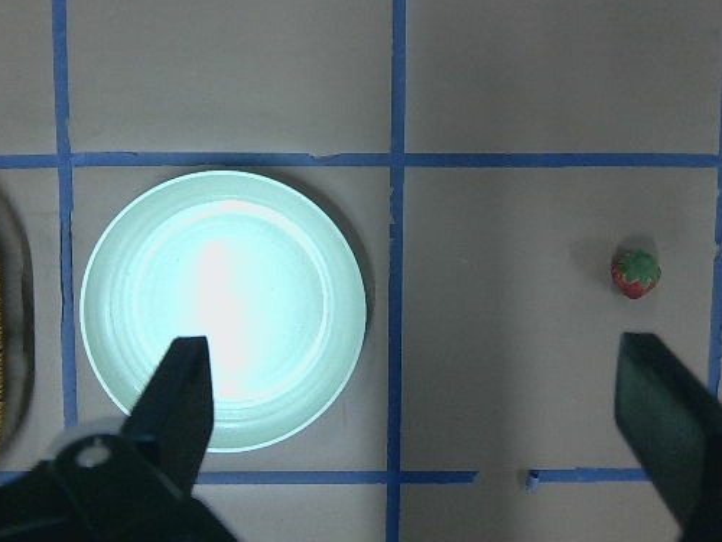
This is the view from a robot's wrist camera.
<question>Does aligning the hand with the plate at (225, 256) involve moving right? Yes or no?</question>
<answer>No.</answer>
<question>Give the along-axis distance from the fingertip plane to the plate at (225, 256). [cm]</question>
<answer>31.2</answer>
